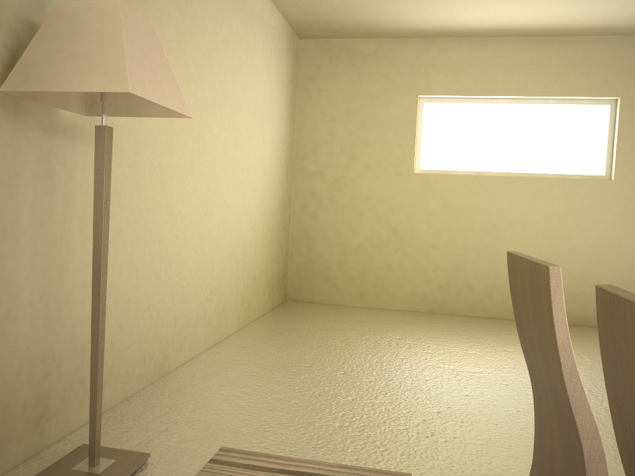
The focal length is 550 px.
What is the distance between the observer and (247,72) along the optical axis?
15.1ft

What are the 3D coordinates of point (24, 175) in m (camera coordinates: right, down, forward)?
(-1.14, -0.24, 2.14)

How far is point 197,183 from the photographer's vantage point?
3.73 m

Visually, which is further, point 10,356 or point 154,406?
point 154,406

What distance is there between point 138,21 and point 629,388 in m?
2.02

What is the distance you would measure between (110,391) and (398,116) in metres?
4.32

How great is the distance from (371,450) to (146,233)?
1669 mm

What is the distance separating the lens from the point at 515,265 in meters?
1.12

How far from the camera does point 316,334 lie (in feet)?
15.6

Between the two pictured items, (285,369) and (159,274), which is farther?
(285,369)

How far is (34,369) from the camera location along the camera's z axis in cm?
226

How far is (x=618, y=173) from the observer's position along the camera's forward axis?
18.5ft

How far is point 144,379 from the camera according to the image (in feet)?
10.4

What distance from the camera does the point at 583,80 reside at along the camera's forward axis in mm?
5664

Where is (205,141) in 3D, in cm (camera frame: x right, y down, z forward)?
(-78, -67, 382)

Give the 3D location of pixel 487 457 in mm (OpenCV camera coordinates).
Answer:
(771, 997, 2501)

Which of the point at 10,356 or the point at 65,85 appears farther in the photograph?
the point at 10,356

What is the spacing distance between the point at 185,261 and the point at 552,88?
428 cm

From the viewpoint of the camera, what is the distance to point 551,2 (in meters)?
4.82

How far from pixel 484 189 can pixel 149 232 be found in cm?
394

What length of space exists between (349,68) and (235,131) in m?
2.25

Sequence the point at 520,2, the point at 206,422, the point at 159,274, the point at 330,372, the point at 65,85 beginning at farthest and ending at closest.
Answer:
1. the point at 520,2
2. the point at 330,372
3. the point at 159,274
4. the point at 206,422
5. the point at 65,85

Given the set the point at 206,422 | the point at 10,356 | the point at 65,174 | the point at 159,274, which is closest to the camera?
the point at 10,356
